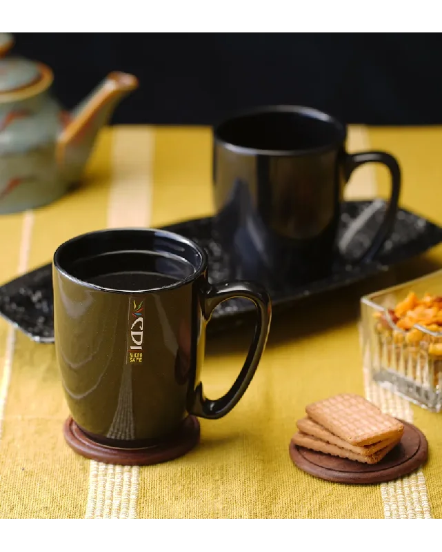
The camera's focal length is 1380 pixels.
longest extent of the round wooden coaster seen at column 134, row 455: 77 millimetres
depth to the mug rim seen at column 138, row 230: 849 millimetres
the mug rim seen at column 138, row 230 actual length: 92 millimetres
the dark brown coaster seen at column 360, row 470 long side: 76 millimetres
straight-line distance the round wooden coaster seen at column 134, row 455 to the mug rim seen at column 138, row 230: 137 millimetres
